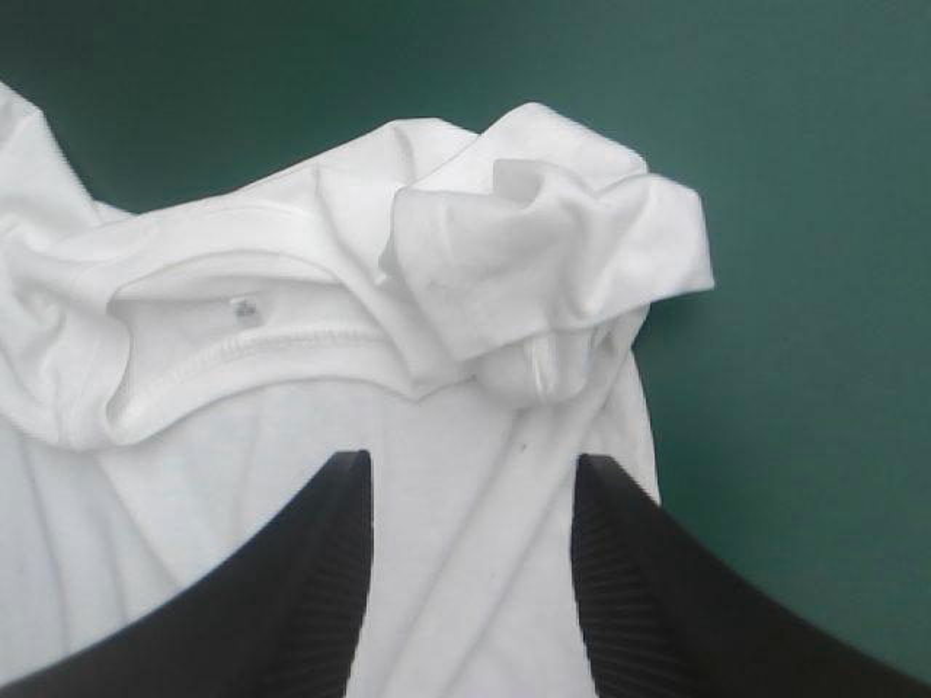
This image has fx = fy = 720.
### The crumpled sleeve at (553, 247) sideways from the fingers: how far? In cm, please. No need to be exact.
right by 3

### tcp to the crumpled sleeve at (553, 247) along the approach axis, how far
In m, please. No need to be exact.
0.14

